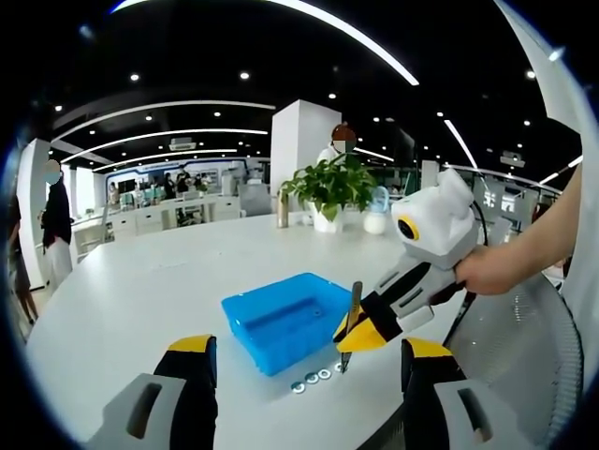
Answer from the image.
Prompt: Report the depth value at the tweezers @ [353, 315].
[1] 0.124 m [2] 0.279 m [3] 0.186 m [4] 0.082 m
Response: 3

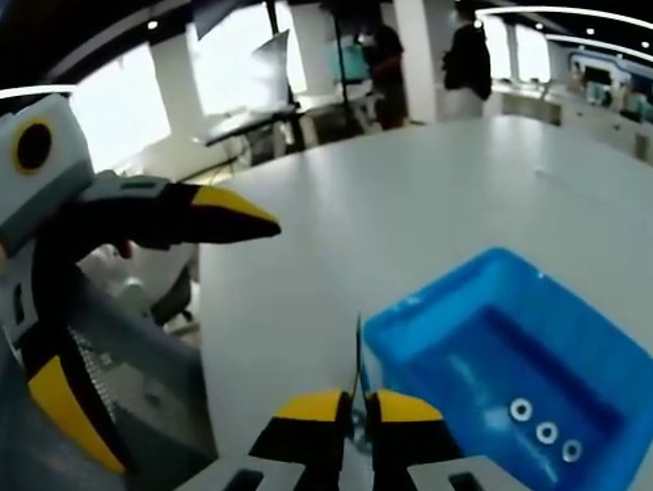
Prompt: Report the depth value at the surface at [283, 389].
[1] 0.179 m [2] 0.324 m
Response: 1

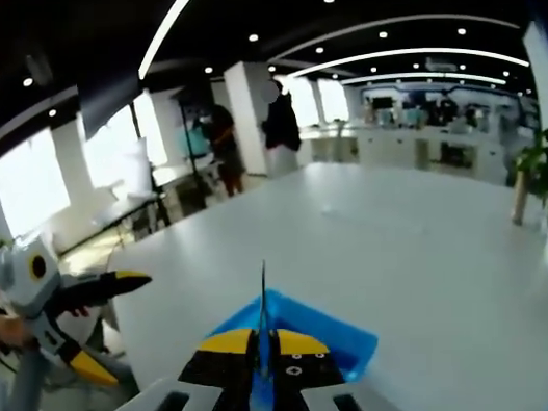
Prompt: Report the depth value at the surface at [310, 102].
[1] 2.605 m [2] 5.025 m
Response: 2

